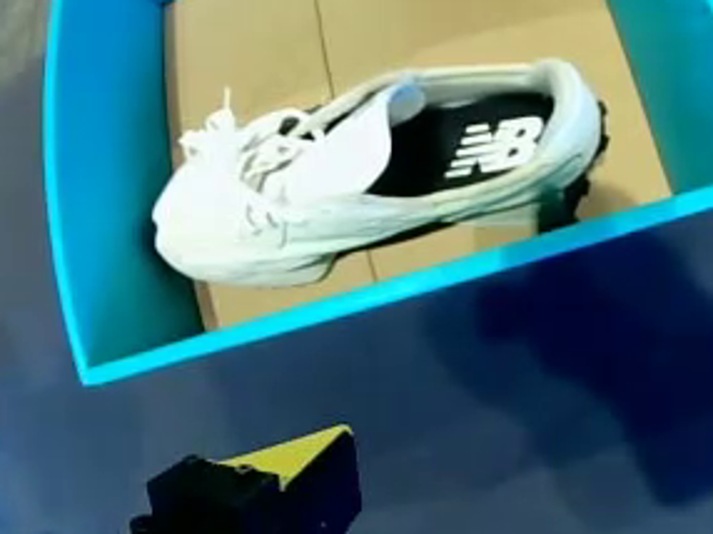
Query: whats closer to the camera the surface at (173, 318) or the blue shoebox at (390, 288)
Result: blue shoebox at (390, 288)
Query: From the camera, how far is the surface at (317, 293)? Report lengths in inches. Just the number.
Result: 14.6
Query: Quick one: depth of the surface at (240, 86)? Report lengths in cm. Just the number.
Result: 38.7
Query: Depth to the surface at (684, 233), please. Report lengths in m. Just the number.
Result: 0.301
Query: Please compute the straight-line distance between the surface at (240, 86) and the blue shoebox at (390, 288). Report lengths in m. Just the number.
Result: 0.251
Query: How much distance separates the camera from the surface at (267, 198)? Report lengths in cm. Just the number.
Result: 27.8
